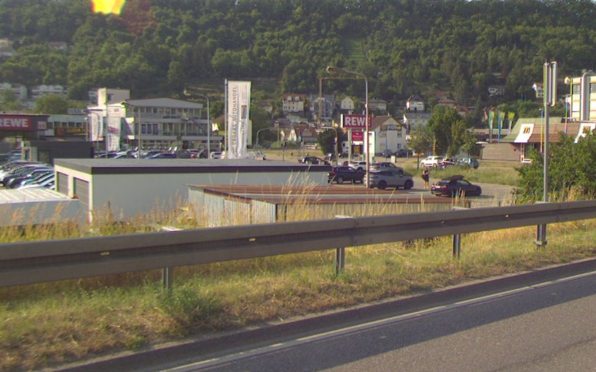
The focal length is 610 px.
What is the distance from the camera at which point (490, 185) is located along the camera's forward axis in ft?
177

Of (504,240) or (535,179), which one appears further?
(535,179)

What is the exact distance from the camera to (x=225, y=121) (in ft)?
108

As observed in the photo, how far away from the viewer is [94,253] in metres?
4.98

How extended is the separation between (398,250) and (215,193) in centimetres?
798

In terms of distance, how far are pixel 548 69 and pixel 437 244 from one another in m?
3.18

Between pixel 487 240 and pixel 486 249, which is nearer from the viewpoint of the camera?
pixel 486 249

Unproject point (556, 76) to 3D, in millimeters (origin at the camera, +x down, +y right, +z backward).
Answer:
(-1590, 3915, -8774)

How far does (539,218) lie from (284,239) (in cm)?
433

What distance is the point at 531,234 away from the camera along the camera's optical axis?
428 inches

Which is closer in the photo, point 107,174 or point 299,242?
point 299,242

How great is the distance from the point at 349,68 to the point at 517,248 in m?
13.1

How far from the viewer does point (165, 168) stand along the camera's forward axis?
2096 centimetres

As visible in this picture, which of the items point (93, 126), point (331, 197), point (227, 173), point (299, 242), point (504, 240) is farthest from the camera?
point (93, 126)

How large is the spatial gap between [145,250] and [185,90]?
29.1 meters

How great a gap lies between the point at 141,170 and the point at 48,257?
52.8ft

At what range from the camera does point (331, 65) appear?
20.3m

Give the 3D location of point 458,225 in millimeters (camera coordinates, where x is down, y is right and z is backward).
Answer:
(477, 1998, -7413)

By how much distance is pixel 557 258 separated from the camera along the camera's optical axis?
797 cm

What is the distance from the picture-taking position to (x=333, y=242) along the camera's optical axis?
6.27 metres

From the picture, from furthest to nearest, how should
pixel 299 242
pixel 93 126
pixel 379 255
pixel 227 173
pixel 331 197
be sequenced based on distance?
1. pixel 93 126
2. pixel 227 173
3. pixel 331 197
4. pixel 379 255
5. pixel 299 242

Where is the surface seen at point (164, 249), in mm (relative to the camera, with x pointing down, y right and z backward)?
(504, -1094, -5282)

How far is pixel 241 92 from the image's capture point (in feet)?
108
